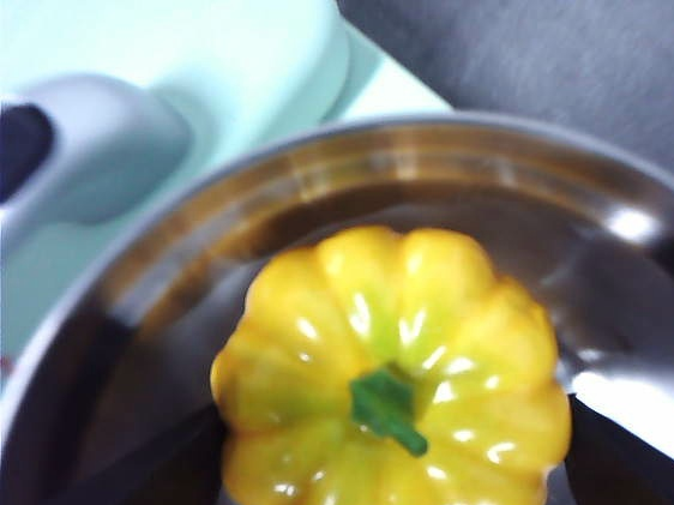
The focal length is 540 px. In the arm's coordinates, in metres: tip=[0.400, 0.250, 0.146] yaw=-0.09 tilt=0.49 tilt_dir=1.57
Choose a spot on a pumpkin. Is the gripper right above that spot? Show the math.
Pumpkin: at (391, 401)
Spot straight below the gripper: (397, 416)
Offset right in the image ≈ -0.001 m
Offset up in the image ≈ 0.006 m
Image right, in the arm's axes = (cos(yaw), sin(yaw)) = (cos(-0.09), sin(-0.09)) = (0.996, -0.090)
Image up, in the arm's axes = (-sin(yaw), cos(yaw)) = (0.090, 0.996)
Move = offset right * image right + offset up * image up = -0.001 * (0.996, -0.090) + 0.006 * (0.090, 0.996) = (0.000, 0.006) m
Target = tip + move = (0.400, 0.250) + (0.000, 0.006) = (0.400, 0.256) m
Length of the move = sqrt(0.000^2 + 0.006^2) = 0.006 m
Lined up (within 0.02 m)? 0.006 < 0.02, so yes
